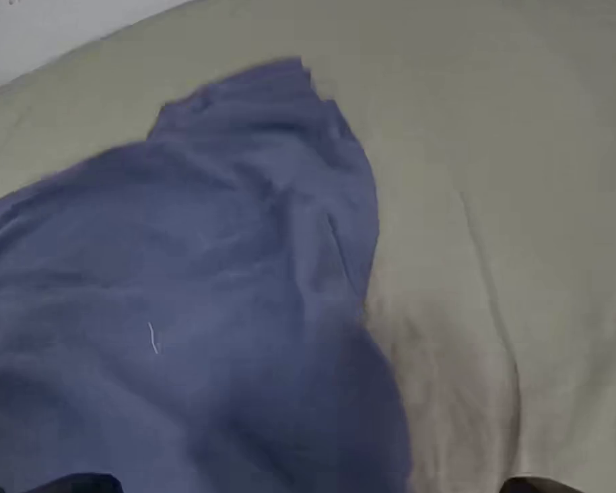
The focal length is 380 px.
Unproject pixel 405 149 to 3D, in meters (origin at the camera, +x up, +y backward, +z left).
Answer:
(0.074, -0.280, -0.073)

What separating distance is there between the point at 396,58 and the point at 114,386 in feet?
1.321

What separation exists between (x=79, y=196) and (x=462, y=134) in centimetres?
33.0

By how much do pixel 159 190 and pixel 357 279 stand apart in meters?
0.177

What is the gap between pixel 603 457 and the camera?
12.9cm

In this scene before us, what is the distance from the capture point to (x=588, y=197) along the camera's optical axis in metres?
0.226

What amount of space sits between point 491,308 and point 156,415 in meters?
0.191

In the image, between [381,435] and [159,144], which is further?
[159,144]

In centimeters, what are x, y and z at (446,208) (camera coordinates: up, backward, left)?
(2.6, -23.8, -8.9)

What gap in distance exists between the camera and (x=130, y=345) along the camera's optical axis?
8.54 inches

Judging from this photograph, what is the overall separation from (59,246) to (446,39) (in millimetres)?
465

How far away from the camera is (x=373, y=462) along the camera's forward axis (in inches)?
6.03

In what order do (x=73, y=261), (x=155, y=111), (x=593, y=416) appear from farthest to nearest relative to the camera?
(x=155, y=111) > (x=73, y=261) > (x=593, y=416)

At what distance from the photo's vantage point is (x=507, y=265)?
20.5 cm

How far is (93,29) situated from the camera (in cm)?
97.2

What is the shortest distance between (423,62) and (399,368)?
0.329 metres

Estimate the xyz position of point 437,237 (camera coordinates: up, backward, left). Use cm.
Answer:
(0.7, -22.5, -7.8)

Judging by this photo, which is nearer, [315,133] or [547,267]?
[547,267]

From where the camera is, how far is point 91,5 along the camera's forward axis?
3.008ft

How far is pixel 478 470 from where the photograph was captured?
14.1cm

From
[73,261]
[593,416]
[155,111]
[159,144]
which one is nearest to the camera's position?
[593,416]

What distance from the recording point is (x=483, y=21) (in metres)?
0.445
